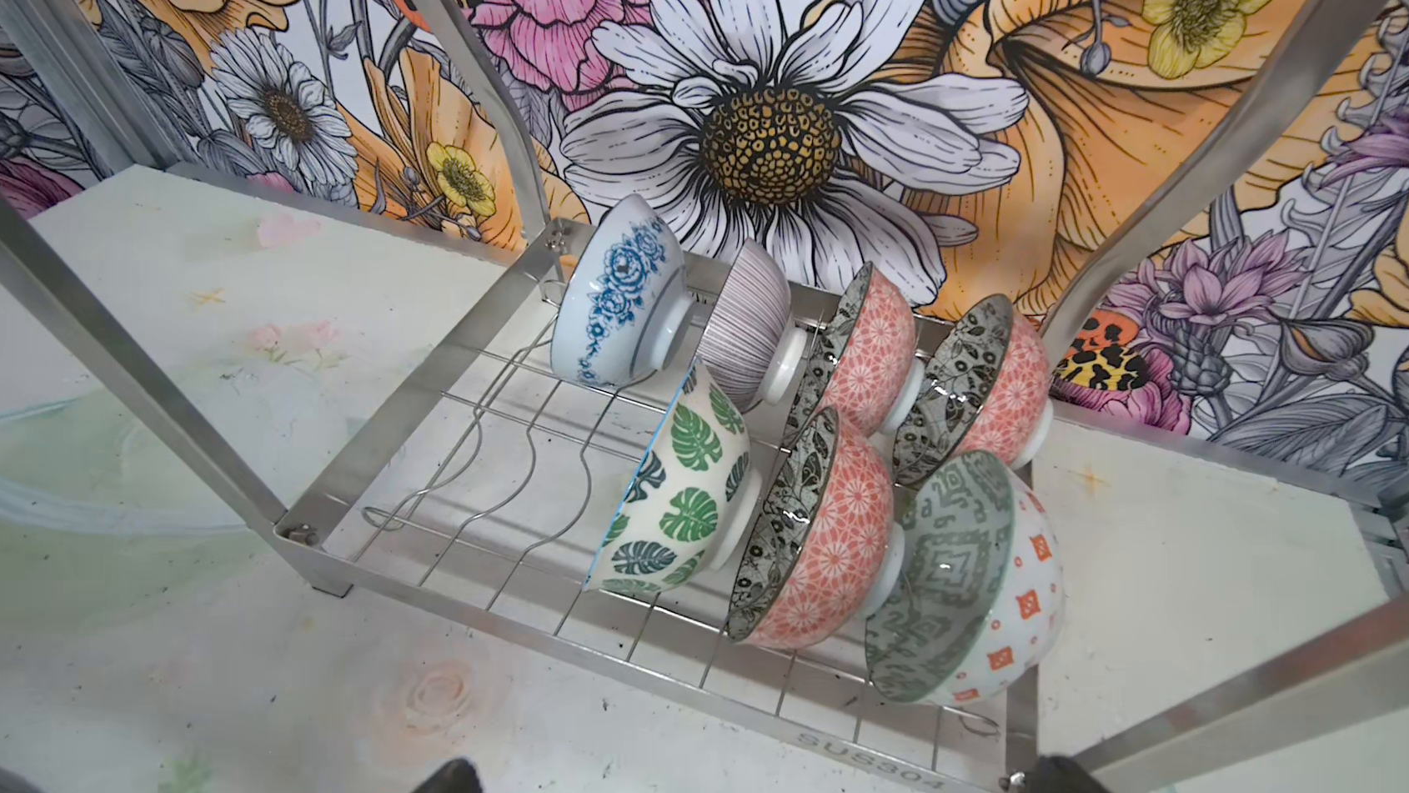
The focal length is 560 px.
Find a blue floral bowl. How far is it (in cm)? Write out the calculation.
Pixel: (624, 306)
Edges: (570, 279), (688, 311)
Size in pixels = sqrt((688 - 570)^2 + (311 - 279)^2) = 122 px
Real size ≈ 7.0 cm
Distance = focal length * real size / size in pixels = 560 * 7.0 / 122 = 32.1 cm
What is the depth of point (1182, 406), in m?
0.471
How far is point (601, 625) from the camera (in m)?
0.324
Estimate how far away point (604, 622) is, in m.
0.326
